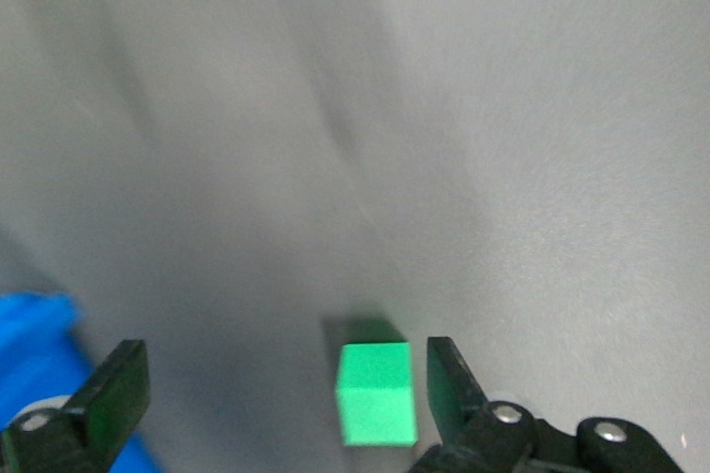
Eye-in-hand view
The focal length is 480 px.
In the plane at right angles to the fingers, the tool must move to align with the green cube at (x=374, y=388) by 36 millimetres right and 37 millimetres down.
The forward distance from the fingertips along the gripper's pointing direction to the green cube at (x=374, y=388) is 57 millimetres.
